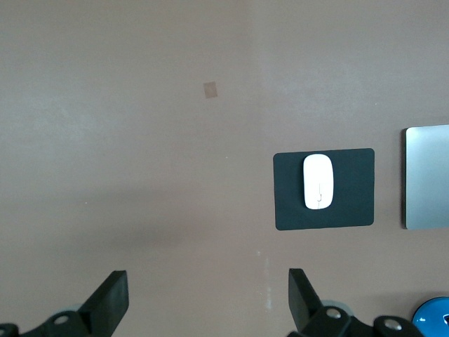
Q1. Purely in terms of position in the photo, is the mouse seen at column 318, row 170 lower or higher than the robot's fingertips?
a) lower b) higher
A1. b) higher

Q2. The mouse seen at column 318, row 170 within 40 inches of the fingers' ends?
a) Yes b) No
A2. a) Yes

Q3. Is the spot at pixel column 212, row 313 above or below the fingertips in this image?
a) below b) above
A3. a) below

